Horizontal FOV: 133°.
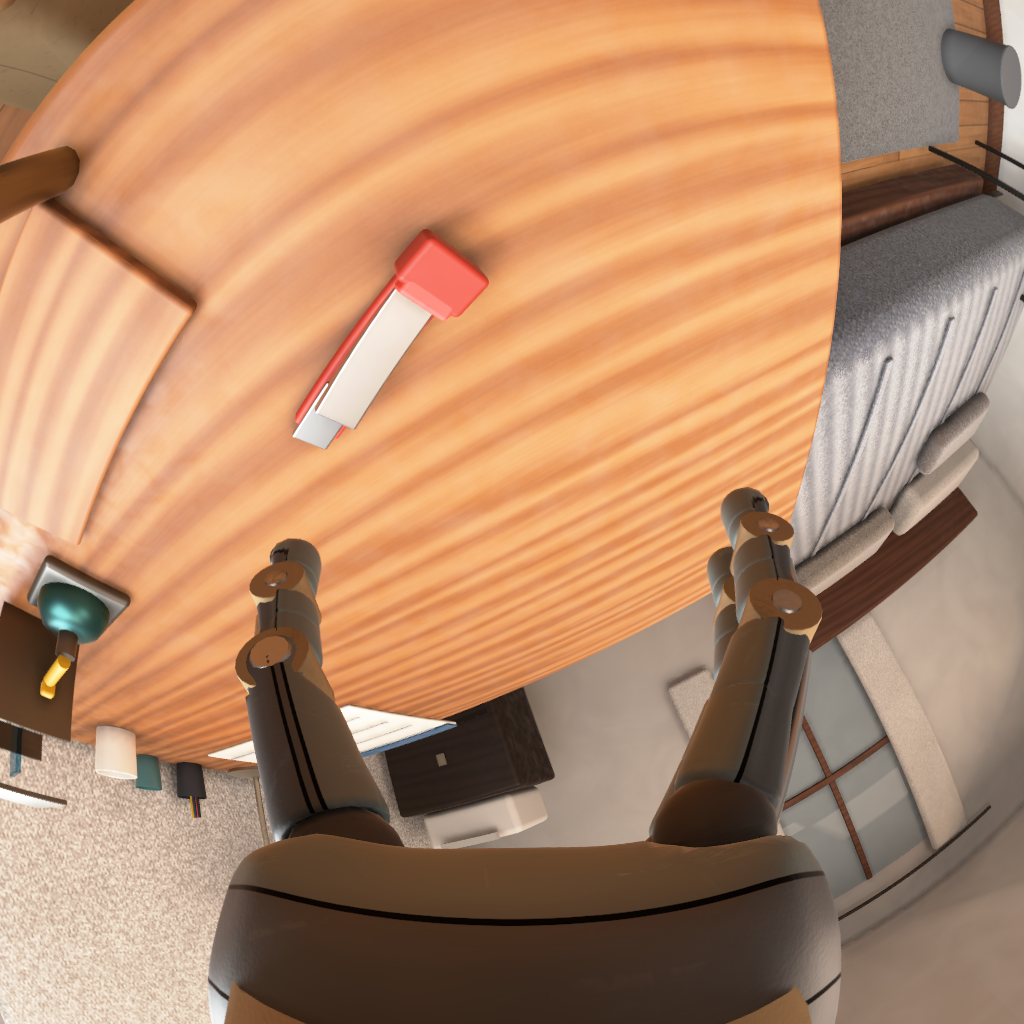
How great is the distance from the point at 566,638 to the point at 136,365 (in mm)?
740

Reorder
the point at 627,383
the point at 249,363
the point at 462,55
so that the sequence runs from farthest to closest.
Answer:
the point at 627,383
the point at 249,363
the point at 462,55

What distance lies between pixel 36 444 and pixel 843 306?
4.238 feet

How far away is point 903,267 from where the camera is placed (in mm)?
691

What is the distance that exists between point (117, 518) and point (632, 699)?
2505 millimetres

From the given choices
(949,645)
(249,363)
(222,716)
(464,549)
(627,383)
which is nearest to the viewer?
(249,363)

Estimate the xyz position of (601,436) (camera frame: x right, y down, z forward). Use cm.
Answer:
(8.0, -6.8, 38.4)

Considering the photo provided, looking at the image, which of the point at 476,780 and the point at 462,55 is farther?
the point at 476,780

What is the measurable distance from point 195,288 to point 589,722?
260.6 centimetres

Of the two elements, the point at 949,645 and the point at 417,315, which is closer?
the point at 417,315

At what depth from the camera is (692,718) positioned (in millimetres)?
2040

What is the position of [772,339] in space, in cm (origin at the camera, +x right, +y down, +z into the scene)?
(25.0, -16.5, 34.8)

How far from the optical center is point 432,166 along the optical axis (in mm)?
178

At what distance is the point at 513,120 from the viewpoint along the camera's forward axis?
167 mm

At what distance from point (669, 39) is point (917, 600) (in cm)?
291.9

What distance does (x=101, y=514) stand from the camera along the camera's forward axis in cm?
25.4

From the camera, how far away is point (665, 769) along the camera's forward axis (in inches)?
79.41

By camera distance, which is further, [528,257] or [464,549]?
[464,549]

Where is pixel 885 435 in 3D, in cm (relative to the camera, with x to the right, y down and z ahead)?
(120.2, -24.6, 104.1)

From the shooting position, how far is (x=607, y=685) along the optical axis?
7.838 ft

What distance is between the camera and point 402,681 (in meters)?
0.70

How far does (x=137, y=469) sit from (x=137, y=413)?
0.175 ft

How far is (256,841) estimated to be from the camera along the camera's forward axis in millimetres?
938
